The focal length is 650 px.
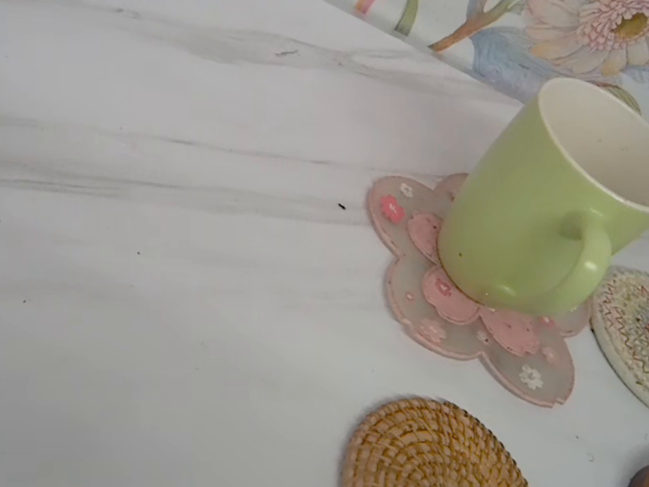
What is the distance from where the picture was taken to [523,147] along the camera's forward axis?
33.8cm

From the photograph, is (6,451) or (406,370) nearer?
(6,451)

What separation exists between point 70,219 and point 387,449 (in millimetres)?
183

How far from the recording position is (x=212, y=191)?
35.5 cm

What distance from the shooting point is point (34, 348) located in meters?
0.258

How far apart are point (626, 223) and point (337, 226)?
0.142m

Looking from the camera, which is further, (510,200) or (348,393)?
(510,200)

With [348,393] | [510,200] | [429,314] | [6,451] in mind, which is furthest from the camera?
[429,314]

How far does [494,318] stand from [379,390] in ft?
0.329

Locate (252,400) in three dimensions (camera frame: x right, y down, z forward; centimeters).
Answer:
(-3.5, 6.8, 29.6)

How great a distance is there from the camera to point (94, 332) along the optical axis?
0.905 feet

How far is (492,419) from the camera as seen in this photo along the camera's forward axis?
0.357 metres

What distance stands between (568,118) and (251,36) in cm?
20.8

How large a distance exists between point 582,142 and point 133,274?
24.6 cm

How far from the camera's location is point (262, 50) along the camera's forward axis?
0.445 meters

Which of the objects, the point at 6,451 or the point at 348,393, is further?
the point at 348,393

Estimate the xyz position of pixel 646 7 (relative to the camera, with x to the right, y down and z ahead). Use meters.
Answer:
(0.239, -0.169, 0.552)

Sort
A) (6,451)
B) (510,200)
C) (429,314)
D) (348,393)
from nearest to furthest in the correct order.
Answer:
(6,451), (348,393), (510,200), (429,314)

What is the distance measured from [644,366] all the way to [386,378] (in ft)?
0.598

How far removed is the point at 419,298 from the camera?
378 millimetres

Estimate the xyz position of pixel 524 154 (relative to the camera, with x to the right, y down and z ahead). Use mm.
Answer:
(93, -40, 338)

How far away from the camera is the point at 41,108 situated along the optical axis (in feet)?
1.083

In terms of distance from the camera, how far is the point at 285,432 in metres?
0.294
